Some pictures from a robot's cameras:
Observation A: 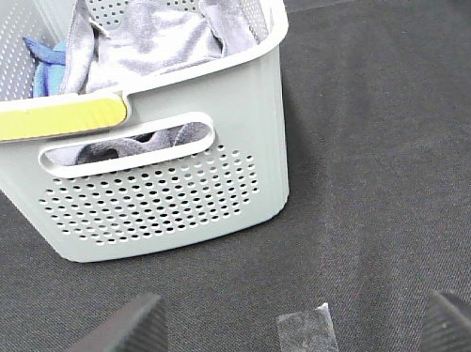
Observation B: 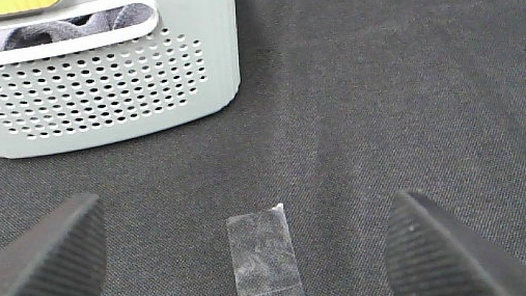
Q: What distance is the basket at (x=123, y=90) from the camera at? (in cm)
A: 39.1 centimetres
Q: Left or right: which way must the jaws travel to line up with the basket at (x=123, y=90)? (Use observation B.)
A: Left
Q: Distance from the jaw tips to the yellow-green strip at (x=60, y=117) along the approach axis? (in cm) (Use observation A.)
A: 19.3 centimetres
